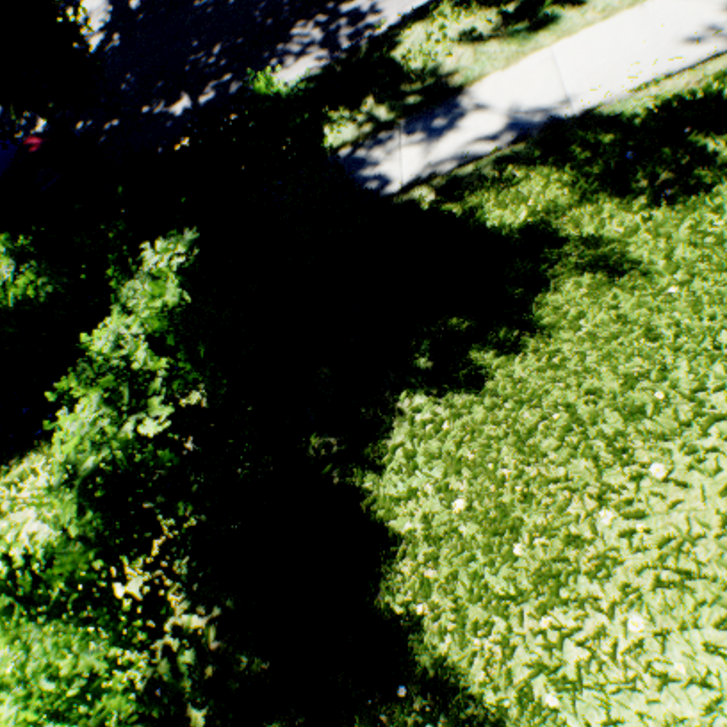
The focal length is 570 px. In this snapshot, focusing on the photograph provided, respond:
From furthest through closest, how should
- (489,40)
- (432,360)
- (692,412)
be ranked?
(489,40), (432,360), (692,412)

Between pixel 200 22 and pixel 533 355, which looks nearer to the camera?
pixel 533 355

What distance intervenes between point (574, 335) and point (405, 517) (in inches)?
69.4

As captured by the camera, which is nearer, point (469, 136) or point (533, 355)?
point (533, 355)

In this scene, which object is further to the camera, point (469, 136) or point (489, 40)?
point (489, 40)

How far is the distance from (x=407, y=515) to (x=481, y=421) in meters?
0.84

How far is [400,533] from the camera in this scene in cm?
398

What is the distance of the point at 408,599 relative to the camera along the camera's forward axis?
11.9ft

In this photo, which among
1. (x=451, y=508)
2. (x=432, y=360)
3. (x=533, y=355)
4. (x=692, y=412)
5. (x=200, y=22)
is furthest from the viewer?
(x=200, y=22)

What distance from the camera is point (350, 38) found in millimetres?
8316

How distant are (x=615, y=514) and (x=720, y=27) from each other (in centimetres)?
441

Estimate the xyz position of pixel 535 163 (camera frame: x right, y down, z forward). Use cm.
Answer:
(161, -187, 528)

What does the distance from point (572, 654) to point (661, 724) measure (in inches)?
19.7

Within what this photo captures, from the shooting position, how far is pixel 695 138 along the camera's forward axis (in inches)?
176

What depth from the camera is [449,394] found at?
439 cm

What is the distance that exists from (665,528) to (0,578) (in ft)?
12.4

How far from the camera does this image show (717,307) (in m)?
3.74

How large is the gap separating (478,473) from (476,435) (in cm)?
29

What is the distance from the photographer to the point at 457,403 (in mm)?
4311

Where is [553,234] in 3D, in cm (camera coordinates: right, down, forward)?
(159, -108, 474)

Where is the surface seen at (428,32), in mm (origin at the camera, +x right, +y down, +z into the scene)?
(834, -4165, 7130)

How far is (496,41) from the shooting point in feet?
20.9

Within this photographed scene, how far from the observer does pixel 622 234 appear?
437 cm
